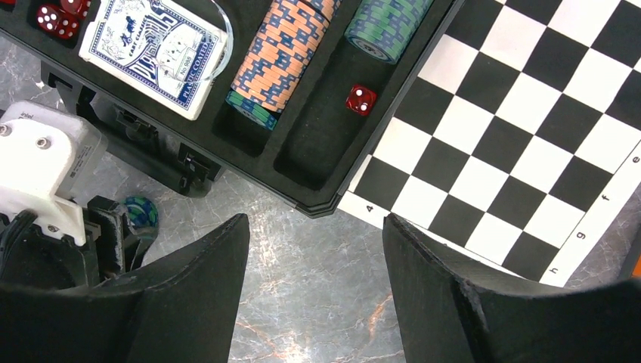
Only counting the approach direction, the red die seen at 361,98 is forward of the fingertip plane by 0.111 m.
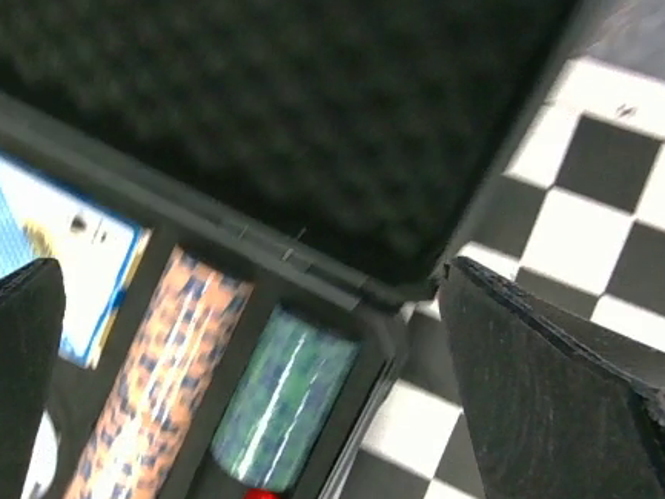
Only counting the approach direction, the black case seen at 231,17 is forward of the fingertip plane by 0.123 m.
